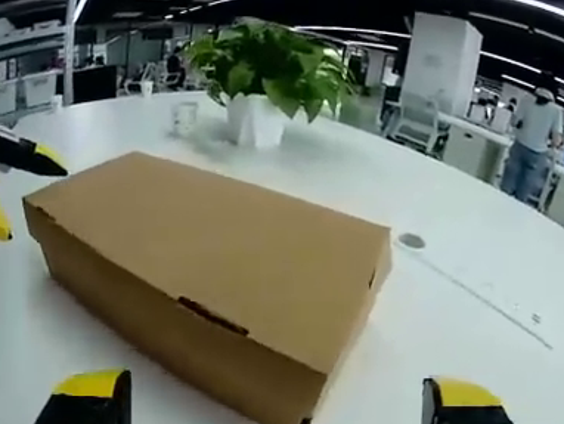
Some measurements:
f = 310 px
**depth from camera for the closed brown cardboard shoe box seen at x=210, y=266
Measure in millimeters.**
173

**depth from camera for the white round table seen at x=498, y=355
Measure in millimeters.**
236

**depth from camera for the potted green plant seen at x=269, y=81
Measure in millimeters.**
587

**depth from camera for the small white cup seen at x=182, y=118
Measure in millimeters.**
752

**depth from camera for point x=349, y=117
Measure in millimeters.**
5322

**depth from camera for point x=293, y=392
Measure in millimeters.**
134

